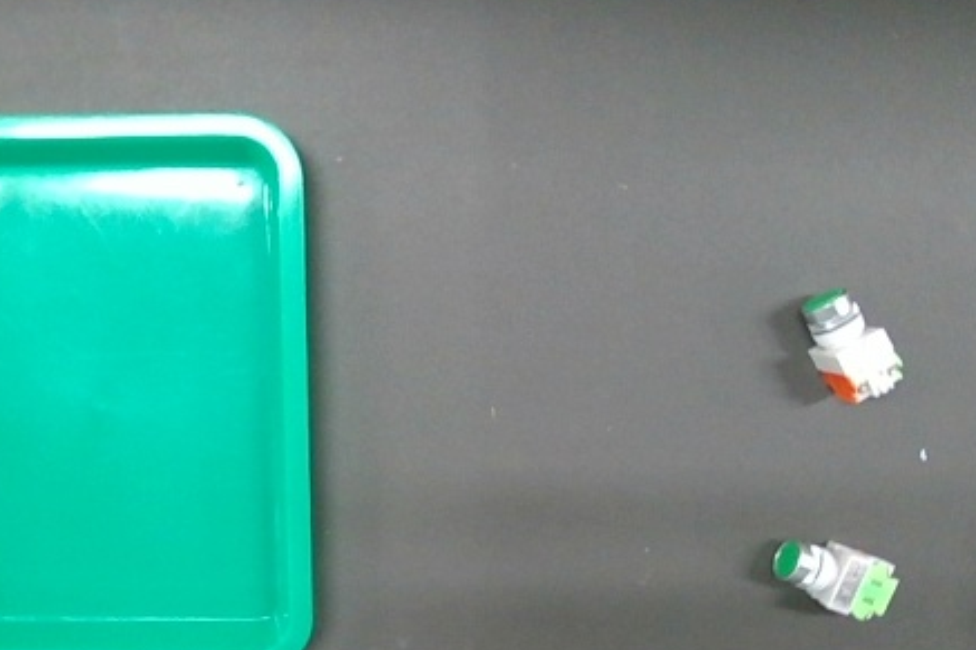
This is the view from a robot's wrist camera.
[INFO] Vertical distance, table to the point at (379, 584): 0.0 cm
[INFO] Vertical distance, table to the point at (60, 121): 2.7 cm
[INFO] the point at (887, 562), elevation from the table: 1.8 cm
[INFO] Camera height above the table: 52.8 cm
